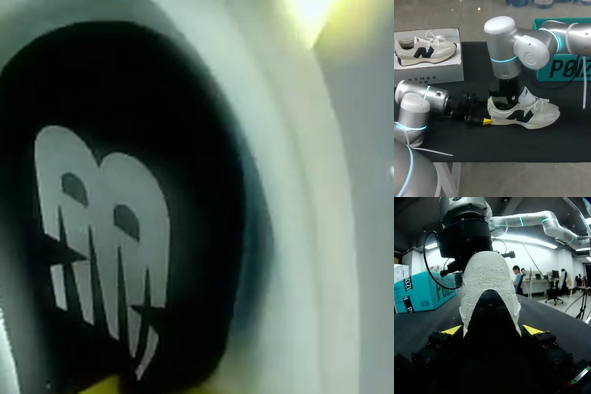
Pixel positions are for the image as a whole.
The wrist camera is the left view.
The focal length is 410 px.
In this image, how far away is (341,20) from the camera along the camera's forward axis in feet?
0.368

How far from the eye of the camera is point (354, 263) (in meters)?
0.122

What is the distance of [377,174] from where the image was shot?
0.119 meters

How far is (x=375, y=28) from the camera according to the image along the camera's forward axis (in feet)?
0.368
